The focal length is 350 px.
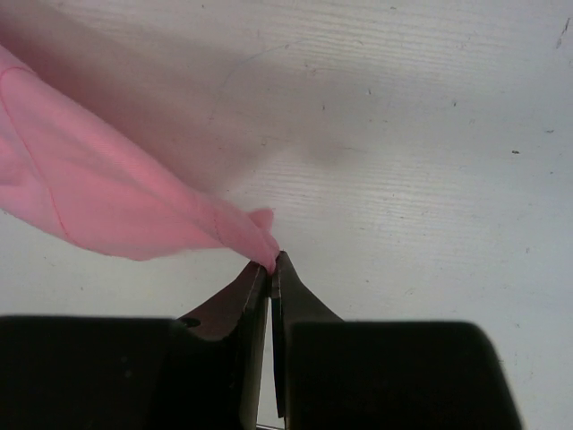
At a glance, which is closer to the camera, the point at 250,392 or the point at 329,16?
the point at 250,392

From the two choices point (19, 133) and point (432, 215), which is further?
point (19, 133)

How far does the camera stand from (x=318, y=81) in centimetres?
22.4

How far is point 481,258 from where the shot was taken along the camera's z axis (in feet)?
0.838

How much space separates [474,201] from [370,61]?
0.387 ft

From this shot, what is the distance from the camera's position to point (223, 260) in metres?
0.285

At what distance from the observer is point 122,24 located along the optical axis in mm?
225

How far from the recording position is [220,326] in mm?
74

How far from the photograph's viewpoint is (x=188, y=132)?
248 mm

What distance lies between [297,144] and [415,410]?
8.74 inches

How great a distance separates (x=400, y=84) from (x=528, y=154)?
9.5cm

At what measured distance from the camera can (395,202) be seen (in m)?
0.248

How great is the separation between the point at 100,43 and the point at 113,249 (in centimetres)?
15.8

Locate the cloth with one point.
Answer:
(107, 193)

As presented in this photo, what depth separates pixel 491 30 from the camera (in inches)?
7.88

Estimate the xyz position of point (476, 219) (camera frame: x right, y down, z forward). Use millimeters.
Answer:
(134, 0, 245)

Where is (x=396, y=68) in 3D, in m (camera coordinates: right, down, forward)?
(0.067, -0.094, 0.215)
